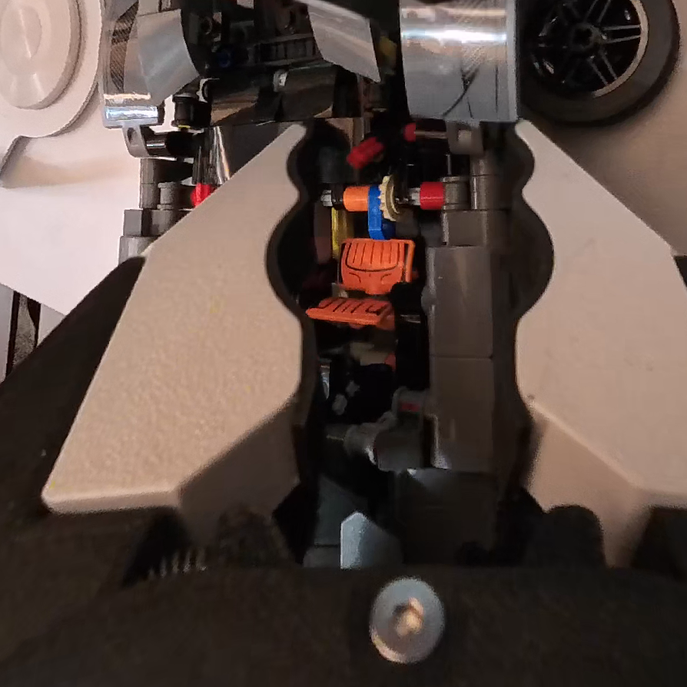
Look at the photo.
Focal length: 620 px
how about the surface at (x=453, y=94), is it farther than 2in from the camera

yep

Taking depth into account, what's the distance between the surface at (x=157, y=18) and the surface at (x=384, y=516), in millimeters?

135mm

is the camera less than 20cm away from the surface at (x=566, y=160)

yep

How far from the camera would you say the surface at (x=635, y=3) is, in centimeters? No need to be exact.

12cm

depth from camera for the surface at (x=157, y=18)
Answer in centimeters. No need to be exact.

15cm

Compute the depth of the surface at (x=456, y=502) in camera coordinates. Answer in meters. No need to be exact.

0.14m

